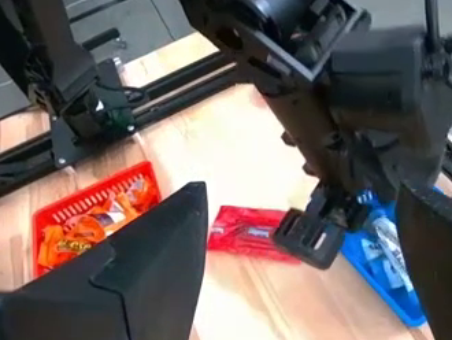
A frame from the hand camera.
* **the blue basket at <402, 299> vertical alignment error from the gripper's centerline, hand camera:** 23.4 cm down
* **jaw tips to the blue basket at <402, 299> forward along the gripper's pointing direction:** 22.4 cm
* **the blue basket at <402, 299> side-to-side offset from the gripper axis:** 11.1 cm to the right
